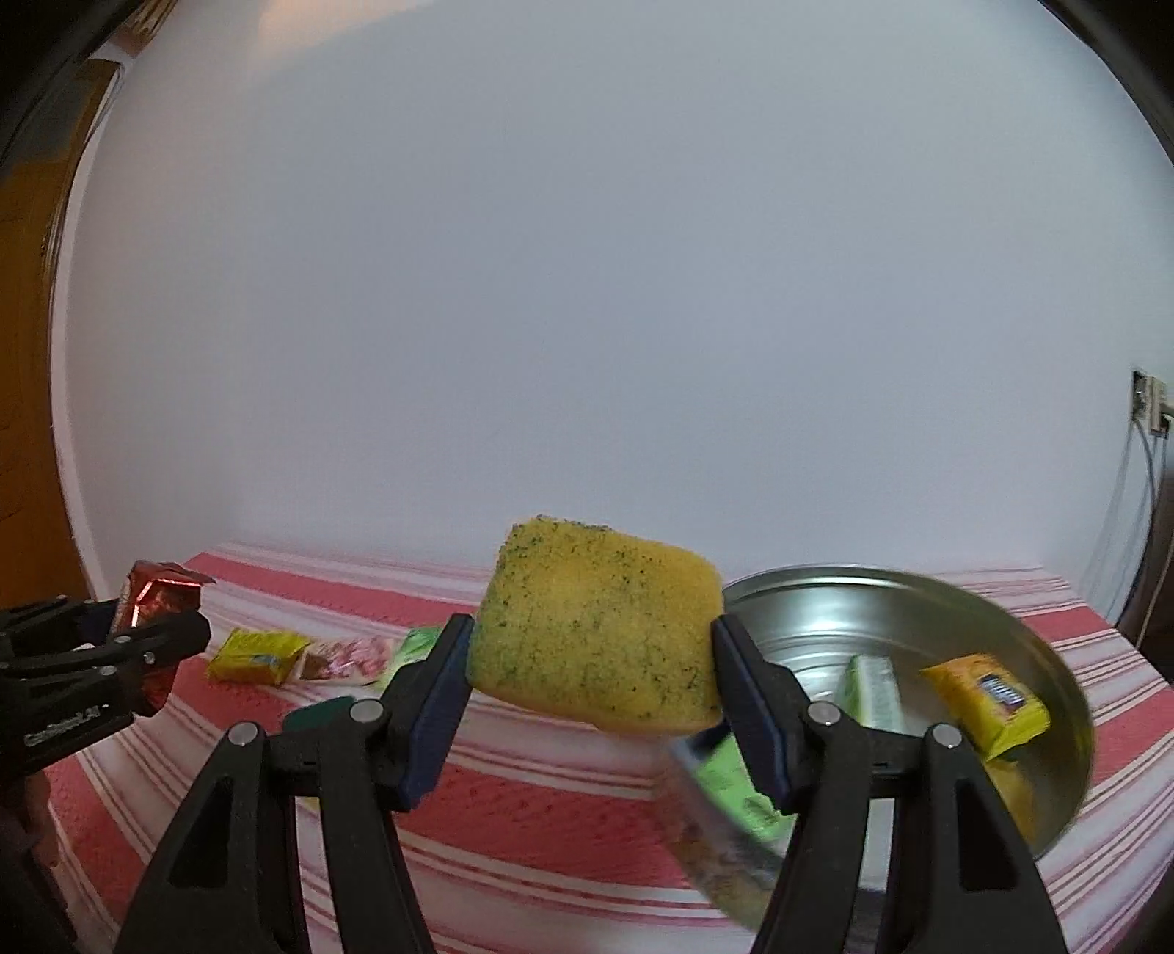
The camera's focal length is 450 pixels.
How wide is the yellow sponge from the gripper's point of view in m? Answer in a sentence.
It's about 0.060 meters across.

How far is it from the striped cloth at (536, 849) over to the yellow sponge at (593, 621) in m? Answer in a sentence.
The distance is about 0.141 meters.

